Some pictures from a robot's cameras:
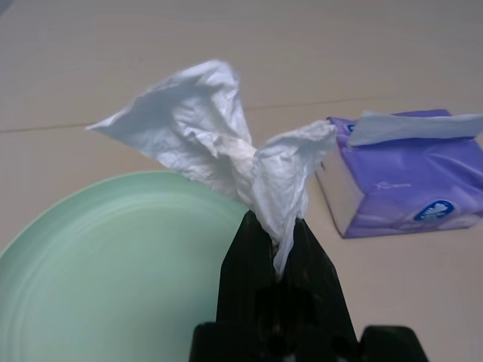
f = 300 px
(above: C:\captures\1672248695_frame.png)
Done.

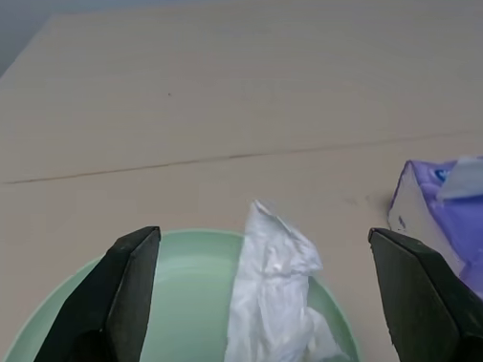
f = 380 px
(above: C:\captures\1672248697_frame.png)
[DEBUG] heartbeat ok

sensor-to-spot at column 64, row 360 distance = 64 mm
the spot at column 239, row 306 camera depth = 211 mm
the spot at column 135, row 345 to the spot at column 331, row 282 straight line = 200 mm
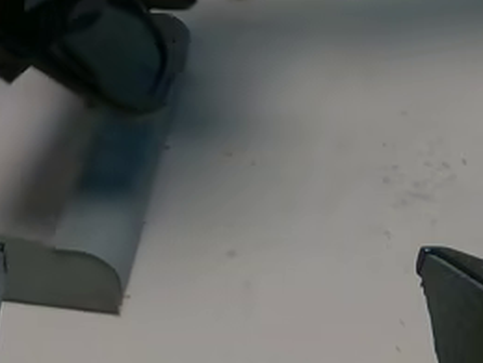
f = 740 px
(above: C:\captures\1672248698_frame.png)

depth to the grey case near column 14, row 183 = 258 mm
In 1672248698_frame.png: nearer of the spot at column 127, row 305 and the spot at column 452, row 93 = the spot at column 127, row 305
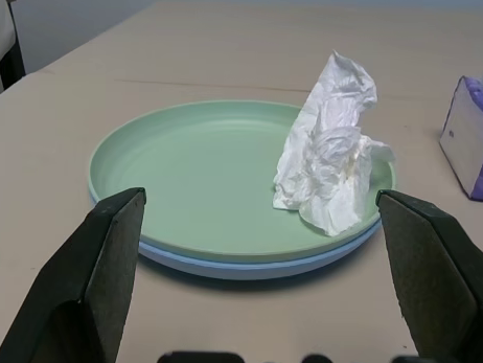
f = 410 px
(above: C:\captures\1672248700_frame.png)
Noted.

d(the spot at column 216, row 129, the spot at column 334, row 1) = 865 mm
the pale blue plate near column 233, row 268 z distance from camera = 198 mm
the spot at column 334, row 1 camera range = 1059 mm
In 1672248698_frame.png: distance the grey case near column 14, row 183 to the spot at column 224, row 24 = 154 mm
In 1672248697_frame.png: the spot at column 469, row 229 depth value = 215 mm
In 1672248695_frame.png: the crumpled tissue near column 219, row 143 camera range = 88 mm
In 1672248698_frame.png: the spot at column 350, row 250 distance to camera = 246 mm
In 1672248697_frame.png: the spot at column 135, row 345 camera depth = 89 mm
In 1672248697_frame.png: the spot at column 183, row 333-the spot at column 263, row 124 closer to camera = the spot at column 183, row 333
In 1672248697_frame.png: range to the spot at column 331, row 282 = 264 mm
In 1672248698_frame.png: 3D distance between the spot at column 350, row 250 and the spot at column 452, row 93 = 111 mm
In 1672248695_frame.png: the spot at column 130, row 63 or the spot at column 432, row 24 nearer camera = the spot at column 130, row 63
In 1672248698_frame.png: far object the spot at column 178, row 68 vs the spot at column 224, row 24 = the spot at column 224, row 24
